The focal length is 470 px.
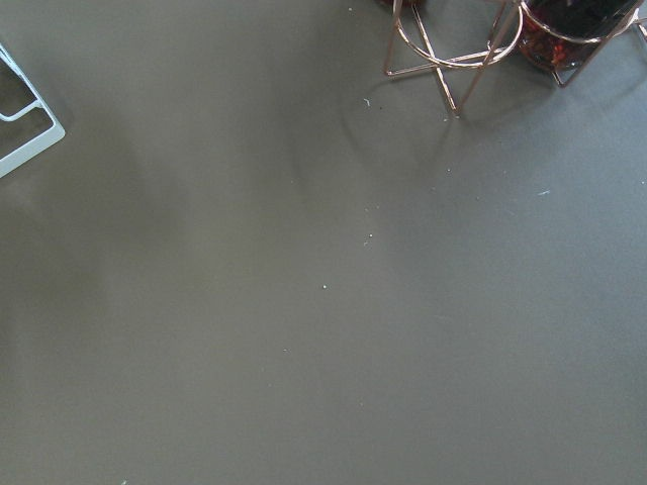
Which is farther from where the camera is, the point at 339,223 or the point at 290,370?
the point at 339,223

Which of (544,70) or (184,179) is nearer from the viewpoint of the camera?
(184,179)

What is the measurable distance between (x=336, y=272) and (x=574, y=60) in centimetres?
23.9

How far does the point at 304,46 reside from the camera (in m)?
0.371

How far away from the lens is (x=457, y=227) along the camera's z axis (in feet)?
1.092

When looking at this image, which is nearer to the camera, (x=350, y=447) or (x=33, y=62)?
(x=350, y=447)

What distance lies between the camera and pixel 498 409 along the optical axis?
300mm

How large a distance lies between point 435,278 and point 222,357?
0.496 feet

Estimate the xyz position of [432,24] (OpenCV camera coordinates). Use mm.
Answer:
(87, -178, 380)

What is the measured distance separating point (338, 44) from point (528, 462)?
326 millimetres

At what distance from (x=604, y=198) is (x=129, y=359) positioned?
34.9cm

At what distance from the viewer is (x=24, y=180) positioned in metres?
0.335

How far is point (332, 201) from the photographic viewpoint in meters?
0.336

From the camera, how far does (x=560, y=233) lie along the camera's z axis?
334 mm

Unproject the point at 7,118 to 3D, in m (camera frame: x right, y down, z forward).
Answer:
(-0.226, -0.090, 0.333)

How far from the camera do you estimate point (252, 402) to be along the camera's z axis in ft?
0.980

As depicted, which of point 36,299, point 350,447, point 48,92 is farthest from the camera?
point 48,92

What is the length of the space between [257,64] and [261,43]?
0.061ft

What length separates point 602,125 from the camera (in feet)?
1.177

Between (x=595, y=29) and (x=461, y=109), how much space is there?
99mm

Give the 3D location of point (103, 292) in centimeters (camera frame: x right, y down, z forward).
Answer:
(-14.8, 3.2, 31.5)

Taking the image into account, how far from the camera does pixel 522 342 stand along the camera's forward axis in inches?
12.27

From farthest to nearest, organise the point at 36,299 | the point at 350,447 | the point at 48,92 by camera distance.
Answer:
the point at 48,92 > the point at 36,299 > the point at 350,447
